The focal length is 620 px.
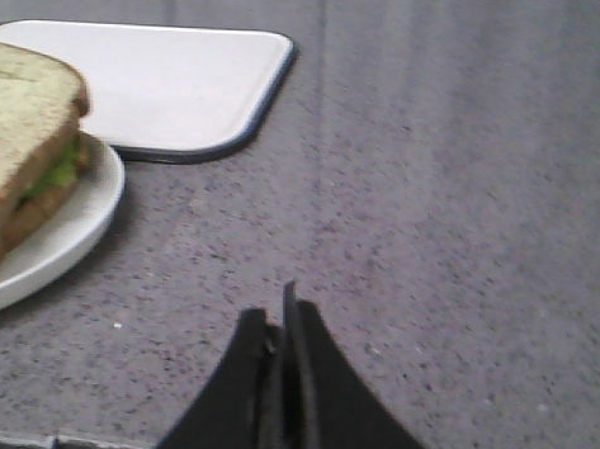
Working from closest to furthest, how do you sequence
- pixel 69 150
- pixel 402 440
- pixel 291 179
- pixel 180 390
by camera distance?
pixel 402 440
pixel 180 390
pixel 69 150
pixel 291 179

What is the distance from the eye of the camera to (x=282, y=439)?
104mm

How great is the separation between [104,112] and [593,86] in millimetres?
373

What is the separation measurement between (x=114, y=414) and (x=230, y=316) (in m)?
0.07

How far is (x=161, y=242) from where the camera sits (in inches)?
13.12

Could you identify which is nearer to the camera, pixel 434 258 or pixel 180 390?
pixel 180 390

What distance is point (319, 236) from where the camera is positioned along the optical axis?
1.110 ft

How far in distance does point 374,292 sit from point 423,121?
0.617 feet

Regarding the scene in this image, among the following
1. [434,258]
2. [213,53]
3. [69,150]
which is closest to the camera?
[434,258]

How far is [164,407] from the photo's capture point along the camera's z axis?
0.25m

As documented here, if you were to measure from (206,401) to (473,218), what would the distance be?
29.0 cm

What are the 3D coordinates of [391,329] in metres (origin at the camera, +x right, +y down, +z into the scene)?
(0.040, 0.046, 0.283)

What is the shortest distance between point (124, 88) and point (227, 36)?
139mm

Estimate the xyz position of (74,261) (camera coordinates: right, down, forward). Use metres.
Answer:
(-0.111, 0.018, 0.305)

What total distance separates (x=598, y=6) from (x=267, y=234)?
517 mm

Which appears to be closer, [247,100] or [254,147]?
[254,147]

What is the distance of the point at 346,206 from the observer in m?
0.36

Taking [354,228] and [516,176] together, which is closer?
[354,228]

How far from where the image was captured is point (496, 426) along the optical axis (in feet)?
0.80

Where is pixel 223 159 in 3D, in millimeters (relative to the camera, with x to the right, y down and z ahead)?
(-50, -43, 406)

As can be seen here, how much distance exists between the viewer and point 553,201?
365 mm

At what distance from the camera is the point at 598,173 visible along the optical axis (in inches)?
15.32

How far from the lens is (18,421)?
0.24 m
